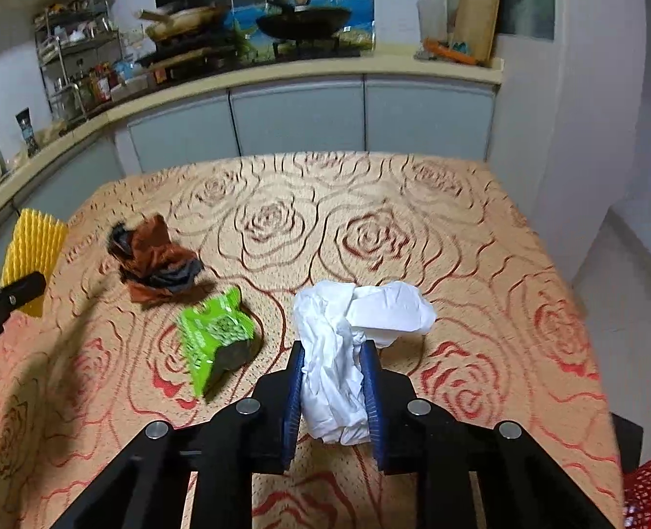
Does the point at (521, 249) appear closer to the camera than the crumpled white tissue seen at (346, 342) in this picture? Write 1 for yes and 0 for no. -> 0
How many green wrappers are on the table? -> There is one green wrapper on the table.
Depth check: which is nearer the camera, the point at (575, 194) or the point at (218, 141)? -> The point at (575, 194)
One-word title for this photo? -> Cleanup
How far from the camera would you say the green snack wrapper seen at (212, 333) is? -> 15.5 centimeters
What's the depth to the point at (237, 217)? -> 28.5 centimeters
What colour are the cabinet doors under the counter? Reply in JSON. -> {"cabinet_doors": "blue-grey"}
